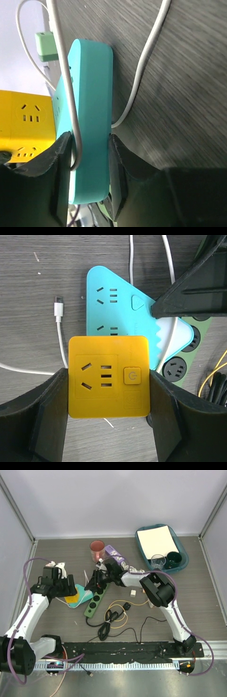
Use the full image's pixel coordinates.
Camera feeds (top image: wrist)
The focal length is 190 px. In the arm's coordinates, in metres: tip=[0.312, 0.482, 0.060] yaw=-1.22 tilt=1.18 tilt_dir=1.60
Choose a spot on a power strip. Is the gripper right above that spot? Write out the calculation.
Power strip: pixel (89, 118)
Spot straight below the gripper: (134, 123)
Gap right in the image ≈ 0.001 m
Gap up in the image ≈ 0.018 m
Image right, in the arm's axes = (cos(yaw), sin(yaw)) = (cos(-1.22), sin(-1.22)) = (0.344, -0.939)
Image up, in the arm's axes = (-sin(yaw), cos(yaw)) = (0.939, 0.344)
Move = gap right · image right + gap up · image up = 0.001 · (0.344, -0.939) + 0.018 · (0.939, 0.344) = (0.017, 0.005) m
Goal = tip + move = (0.312, 0.482) + (0.017, 0.005) = (0.329, 0.487) m
Length of the move = √(0.017² + 0.005²) = 0.018 m
Lined up (within 0.02 m)? 0.018 < 0.02, so yes
